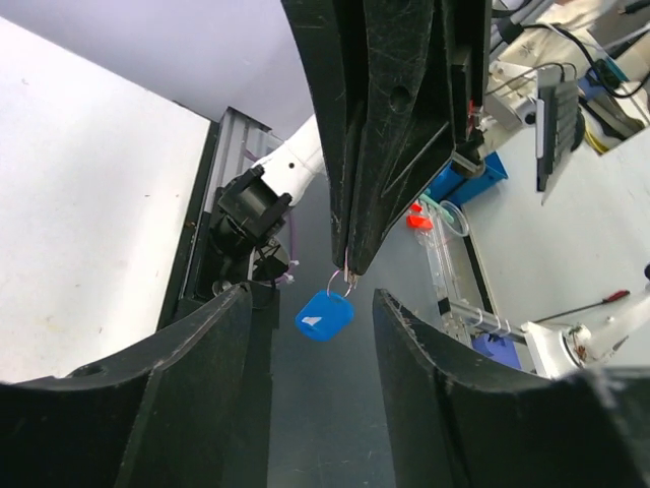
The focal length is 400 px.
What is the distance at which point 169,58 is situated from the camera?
2.168ft

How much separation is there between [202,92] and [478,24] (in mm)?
655

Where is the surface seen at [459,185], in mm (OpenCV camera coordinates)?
(662, -305, 1931)

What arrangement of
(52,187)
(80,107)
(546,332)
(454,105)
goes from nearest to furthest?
(454,105) → (52,187) → (80,107) → (546,332)

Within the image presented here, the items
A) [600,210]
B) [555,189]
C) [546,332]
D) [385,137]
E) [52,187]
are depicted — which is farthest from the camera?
[555,189]

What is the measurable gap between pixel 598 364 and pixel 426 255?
44.1 cm

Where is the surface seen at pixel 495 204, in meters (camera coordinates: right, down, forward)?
(1.175, -0.298, 2.713)

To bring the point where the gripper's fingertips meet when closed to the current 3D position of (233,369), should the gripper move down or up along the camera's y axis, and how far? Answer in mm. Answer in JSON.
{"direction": "down", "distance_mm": 20}

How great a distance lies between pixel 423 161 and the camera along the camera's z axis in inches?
7.65

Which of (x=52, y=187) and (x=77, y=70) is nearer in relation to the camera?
(x=52, y=187)

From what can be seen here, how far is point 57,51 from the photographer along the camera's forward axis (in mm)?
589

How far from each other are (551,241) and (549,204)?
0.235m

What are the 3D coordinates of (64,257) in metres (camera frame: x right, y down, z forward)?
(-0.293, 0.010, 0.448)

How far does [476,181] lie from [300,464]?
2.471 m

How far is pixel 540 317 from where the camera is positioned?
2229 mm

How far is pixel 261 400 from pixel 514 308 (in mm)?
2256

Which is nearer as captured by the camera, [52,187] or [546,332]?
[52,187]

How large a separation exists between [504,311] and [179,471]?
2649 millimetres

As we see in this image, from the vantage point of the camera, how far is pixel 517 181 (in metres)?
2.610

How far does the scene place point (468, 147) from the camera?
1.389 m

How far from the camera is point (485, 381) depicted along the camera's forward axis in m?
0.065

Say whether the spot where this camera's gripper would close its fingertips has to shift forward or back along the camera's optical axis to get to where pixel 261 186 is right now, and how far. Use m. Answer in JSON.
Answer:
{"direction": "forward", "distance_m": 0.326}

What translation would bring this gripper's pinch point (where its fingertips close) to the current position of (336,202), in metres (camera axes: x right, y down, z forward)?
(0.011, -0.037, 0.025)

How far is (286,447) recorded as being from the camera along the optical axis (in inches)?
19.29

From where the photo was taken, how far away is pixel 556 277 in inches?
87.29

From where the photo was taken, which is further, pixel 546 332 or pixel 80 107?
pixel 546 332

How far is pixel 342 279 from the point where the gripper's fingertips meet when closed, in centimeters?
55.2
